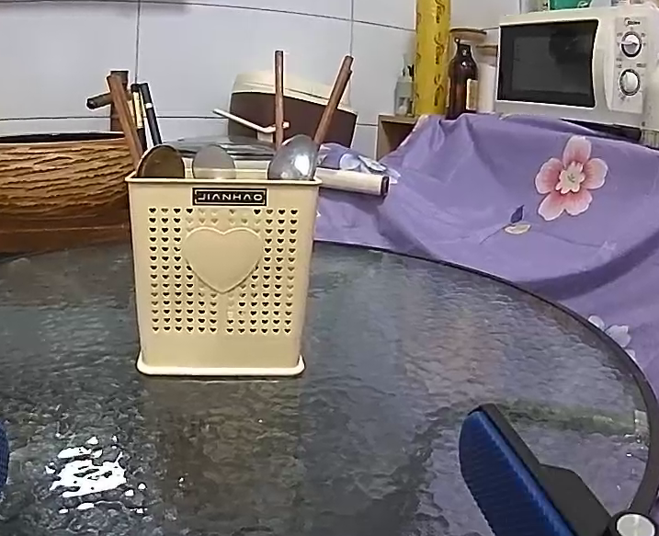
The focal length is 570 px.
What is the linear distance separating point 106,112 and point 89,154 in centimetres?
43.9

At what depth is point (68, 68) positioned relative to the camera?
1212 mm

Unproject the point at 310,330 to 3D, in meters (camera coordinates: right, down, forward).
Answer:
(-0.018, 0.061, 0.551)

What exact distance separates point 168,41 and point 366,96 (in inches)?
23.14

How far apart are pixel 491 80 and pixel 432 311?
90.9 cm

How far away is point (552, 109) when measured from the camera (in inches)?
45.23

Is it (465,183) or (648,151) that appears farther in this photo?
(465,183)

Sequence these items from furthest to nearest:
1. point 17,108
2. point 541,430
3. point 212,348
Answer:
point 17,108 > point 212,348 > point 541,430

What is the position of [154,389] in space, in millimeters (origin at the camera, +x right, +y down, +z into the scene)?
(-132, 94, 412)

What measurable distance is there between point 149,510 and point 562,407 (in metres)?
0.324

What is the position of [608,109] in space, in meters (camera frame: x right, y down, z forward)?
(0.568, -0.303, 0.998)

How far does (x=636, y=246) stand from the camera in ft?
2.624

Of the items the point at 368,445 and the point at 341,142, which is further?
the point at 341,142

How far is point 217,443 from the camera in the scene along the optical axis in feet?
1.150

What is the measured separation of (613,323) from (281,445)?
2.150 ft

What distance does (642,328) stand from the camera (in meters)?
0.762

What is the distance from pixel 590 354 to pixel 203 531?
0.423 m

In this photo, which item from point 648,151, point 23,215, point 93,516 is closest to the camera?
point 93,516

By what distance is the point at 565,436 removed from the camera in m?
0.385

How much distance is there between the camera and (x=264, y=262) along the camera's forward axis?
0.420 metres

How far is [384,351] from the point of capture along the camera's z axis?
515 mm

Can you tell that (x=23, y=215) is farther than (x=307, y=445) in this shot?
Yes

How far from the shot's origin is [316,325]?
0.565 metres
